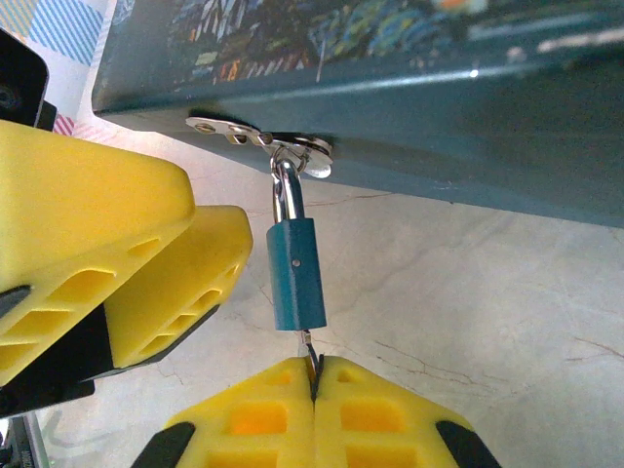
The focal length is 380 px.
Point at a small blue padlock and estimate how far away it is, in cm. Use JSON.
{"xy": [291, 239], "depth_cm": 8.9}
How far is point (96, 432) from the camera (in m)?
0.267
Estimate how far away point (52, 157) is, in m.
0.073
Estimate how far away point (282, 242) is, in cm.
9.0
